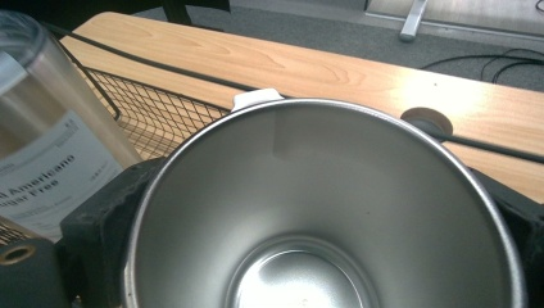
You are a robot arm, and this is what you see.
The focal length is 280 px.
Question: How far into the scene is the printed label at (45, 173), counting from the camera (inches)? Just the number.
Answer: 5.5

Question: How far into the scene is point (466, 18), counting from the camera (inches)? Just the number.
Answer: 56.8

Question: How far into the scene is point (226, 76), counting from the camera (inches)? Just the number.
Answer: 14.1

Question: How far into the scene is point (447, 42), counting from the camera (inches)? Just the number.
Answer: 53.1

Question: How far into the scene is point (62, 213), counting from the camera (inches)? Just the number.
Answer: 6.2

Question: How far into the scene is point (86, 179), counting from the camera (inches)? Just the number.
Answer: 6.2

